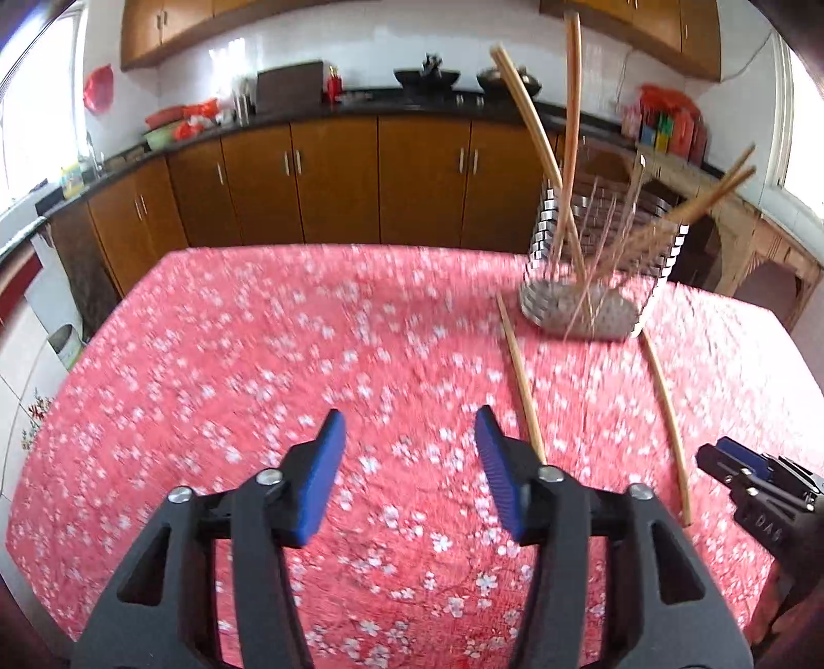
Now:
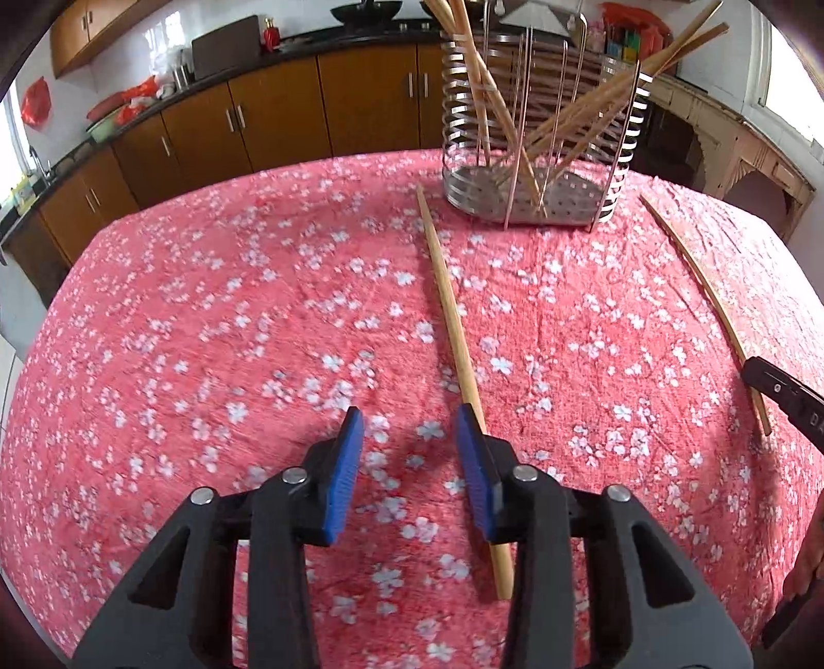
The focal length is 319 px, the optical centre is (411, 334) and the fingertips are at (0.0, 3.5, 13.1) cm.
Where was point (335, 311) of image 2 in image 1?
[445, 395]
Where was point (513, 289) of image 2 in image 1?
[568, 390]
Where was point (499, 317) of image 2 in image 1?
[559, 411]
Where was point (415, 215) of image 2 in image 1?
[497, 320]
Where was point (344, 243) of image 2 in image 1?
[445, 338]
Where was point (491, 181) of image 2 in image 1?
[554, 296]
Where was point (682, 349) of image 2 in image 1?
[679, 436]
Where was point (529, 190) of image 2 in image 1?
[583, 309]
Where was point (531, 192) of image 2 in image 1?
[584, 311]
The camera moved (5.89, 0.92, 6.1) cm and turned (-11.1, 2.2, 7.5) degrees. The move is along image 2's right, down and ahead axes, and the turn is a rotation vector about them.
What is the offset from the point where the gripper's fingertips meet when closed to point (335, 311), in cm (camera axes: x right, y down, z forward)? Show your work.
Match in image 1: (445, 395)
Lens distortion: small
With the camera's turn undone = (445, 395) rotated by (11.1, -2.2, -7.5) degrees = (436, 328)
Parallax in x = 436 - 335 = 101 px
Pixels from centre = 436 - 411 = 25 px
Depth = (focal length × move right - pixels from centre × move ahead) / parallax = (319 × 5.89 - 25 × 6.1) / 101 = (1878.91 - 152.5) / 101 = 1726.41 / 101 = 17.1 cm
Right of the camera = (x - centre x) × depth / focal length = (335 - 411) × 17.1 / 319 = -4.1 cm
Down from the camera = (y - centre y) × depth / focal length = (311 - 334) × 17.1 / 319 = -1.2 cm
From the fingertips = (right, down, depth) - fingertips = (-4.1, -1.2, 17.1) - (0.0, 3.5, 13.1) = (-4.1, -4.7, 4.0) cm
If I closed now, would that point be between the fingertips? no
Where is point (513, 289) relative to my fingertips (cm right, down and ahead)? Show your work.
Match in image 1: (568, 390)
Lens distortion: too large to triangulate
Estimated depth ≈ 17.3 cm
Right of the camera ≈ 5.8 cm
Down from the camera ≈ -2.5 cm
From the fingertips = (right, down, depth) - fingertips = (5.8, -2.5, 17.3) - (0.0, 3.5, 13.1) = (5.8, -6.0, 4.2) cm
If I closed now, would that point be between the fingertips? no
